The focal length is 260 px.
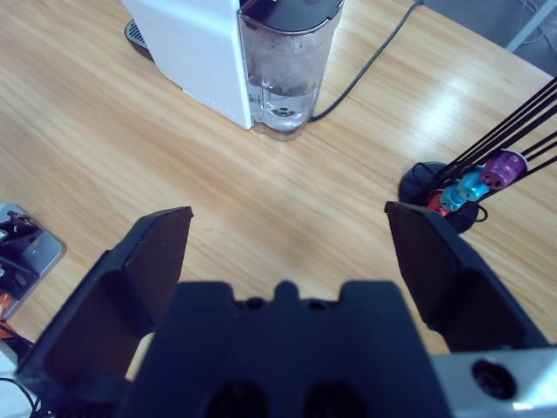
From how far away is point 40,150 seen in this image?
36.0 centimetres

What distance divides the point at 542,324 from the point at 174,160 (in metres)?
0.537

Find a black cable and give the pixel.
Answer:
(370,61)

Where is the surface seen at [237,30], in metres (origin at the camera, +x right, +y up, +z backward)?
(-0.045, 0.179, -0.240)

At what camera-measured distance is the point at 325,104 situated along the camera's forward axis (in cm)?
40.5

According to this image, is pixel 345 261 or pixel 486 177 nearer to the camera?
pixel 486 177

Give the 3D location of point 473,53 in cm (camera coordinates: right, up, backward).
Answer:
(33.2, 29.8, -44.9)

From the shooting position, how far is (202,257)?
32.7 cm

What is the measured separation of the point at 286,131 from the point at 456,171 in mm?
217

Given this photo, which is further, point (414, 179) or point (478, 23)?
point (478, 23)

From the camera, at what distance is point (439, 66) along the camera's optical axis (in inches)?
17.21

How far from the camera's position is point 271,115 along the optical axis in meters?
0.339

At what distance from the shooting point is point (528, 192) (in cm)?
37.4

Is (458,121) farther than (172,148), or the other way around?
(458,121)

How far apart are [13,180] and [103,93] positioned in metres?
0.176

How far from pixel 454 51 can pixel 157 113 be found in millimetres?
513

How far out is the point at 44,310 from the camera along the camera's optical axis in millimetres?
300

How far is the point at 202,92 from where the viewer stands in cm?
36.7
